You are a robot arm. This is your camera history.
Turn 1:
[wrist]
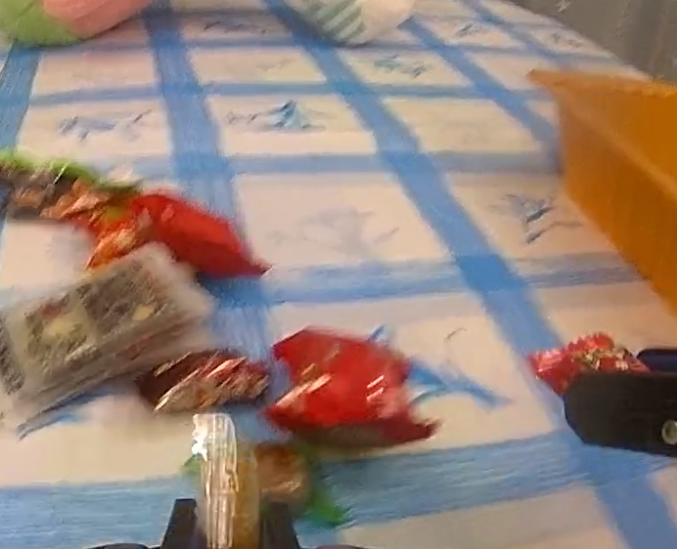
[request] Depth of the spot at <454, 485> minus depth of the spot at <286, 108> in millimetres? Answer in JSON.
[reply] {"estimate_mm": -226}
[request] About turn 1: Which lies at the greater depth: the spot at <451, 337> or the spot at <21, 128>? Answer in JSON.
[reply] {"estimate": "spot at <21, 128>"}
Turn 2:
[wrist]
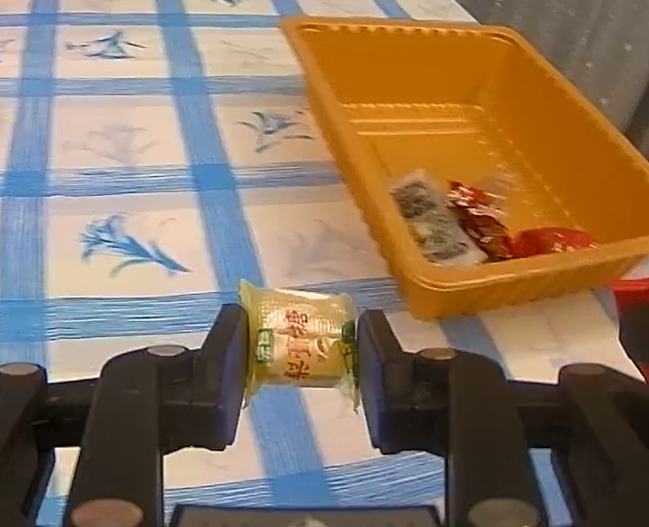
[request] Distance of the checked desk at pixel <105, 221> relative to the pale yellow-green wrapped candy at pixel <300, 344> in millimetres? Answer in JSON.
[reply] {"estimate_mm": 270}
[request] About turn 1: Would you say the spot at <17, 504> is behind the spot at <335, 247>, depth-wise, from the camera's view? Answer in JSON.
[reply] {"estimate": false}
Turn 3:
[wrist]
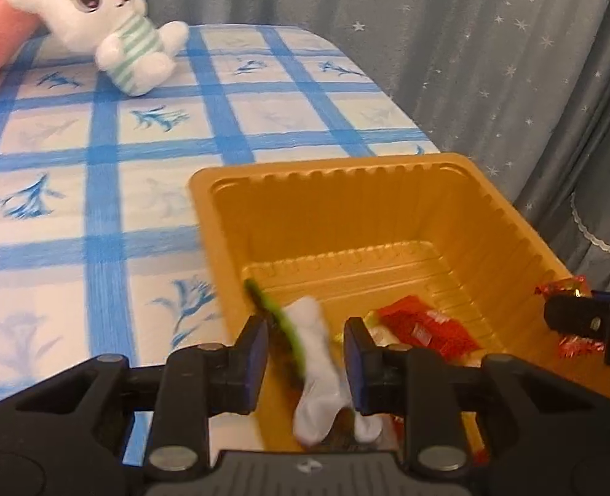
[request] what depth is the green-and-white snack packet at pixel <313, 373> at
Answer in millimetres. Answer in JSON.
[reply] {"estimate_mm": 213}
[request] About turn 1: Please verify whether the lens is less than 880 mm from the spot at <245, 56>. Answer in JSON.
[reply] {"estimate": true}
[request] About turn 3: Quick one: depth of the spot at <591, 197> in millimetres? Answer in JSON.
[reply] {"estimate_mm": 1090}
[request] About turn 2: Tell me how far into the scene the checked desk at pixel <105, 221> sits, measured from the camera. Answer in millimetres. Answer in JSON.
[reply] {"estimate_mm": 380}
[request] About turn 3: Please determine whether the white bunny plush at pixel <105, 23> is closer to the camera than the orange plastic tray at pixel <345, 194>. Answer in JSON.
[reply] {"estimate": false}
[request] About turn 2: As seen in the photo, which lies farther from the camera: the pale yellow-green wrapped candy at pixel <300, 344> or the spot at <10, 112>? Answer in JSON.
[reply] {"estimate": "spot at <10, 112>"}
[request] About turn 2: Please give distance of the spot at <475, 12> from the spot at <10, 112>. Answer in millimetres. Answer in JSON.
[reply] {"estimate_mm": 920}
